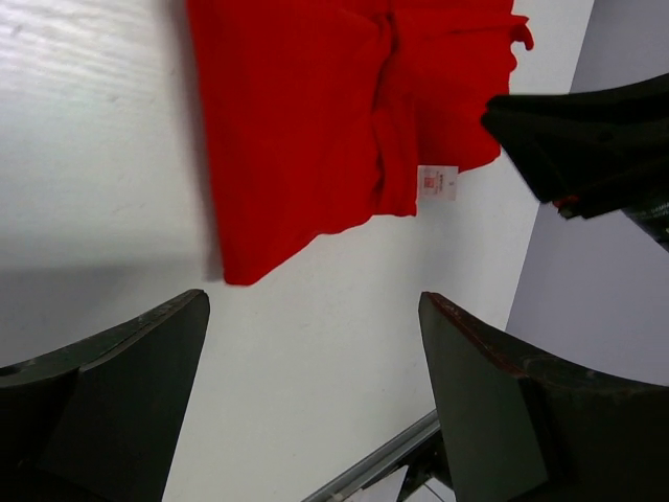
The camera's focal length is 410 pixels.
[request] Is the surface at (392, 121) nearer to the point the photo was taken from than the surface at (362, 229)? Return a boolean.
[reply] True
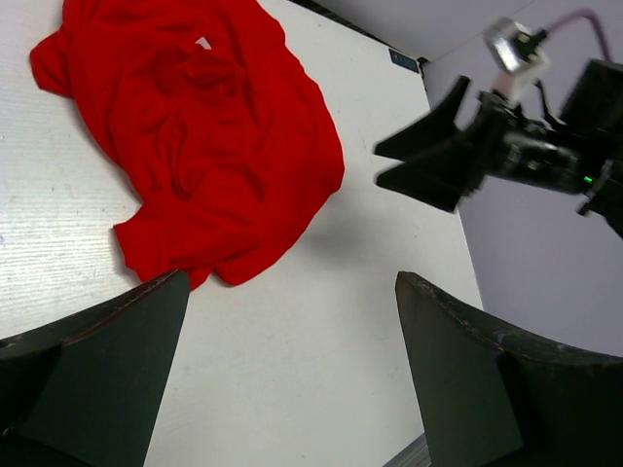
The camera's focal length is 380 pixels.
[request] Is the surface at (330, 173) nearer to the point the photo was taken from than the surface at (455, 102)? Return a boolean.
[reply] False
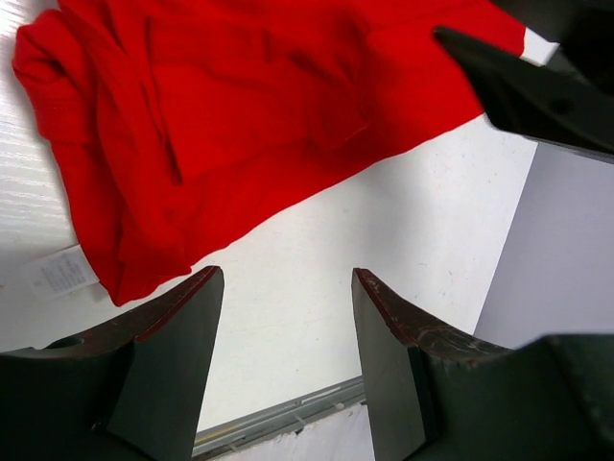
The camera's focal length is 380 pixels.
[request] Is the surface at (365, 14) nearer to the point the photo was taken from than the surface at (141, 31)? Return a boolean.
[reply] False
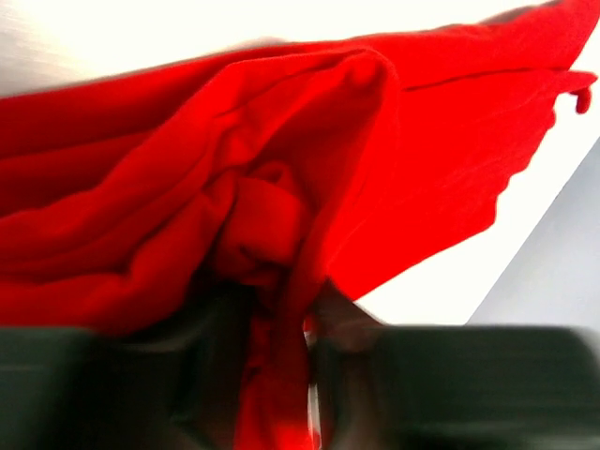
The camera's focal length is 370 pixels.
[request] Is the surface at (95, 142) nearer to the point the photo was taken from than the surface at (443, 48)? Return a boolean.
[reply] True
